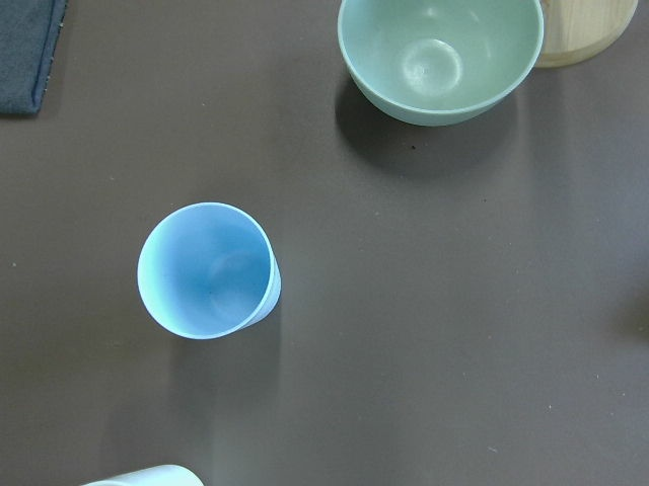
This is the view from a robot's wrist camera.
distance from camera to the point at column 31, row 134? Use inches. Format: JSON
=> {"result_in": 15.1}
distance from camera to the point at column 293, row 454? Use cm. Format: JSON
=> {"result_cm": 31.3}
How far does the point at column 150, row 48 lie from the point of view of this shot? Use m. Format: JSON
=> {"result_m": 0.393}
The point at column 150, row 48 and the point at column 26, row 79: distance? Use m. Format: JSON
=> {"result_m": 0.102}
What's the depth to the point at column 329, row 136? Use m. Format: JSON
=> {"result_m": 0.362}
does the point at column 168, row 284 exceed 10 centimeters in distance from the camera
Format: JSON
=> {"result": true}
